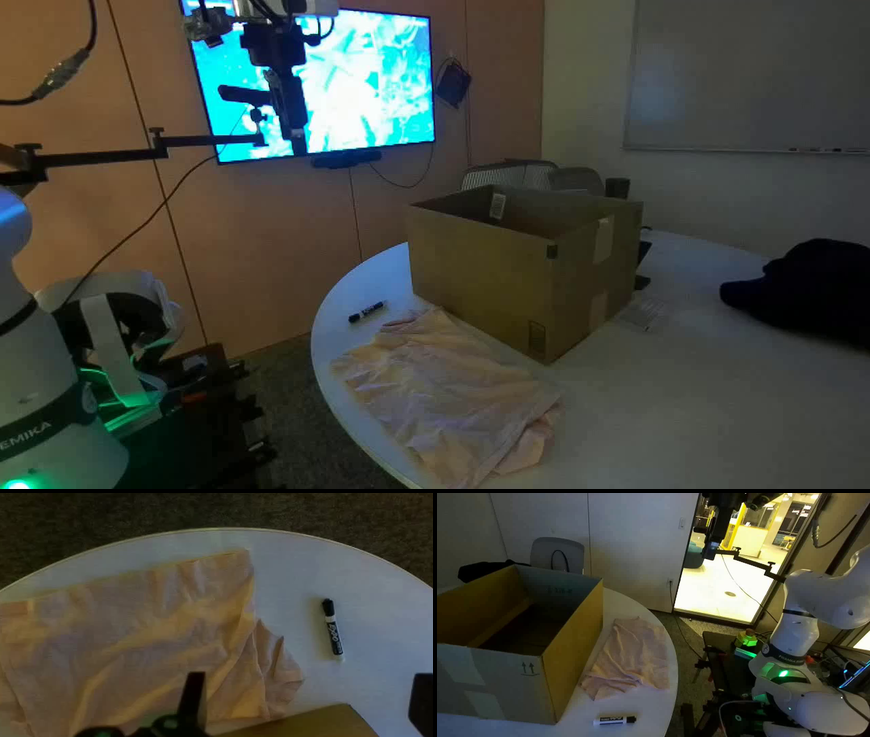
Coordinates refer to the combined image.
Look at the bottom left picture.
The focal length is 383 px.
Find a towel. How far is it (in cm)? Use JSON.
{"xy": [131, 640], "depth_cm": 60.0}
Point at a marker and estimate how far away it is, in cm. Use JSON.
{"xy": [333, 630], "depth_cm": 65.4}
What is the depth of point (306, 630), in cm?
65.2
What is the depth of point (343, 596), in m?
0.64
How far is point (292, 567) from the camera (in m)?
0.61
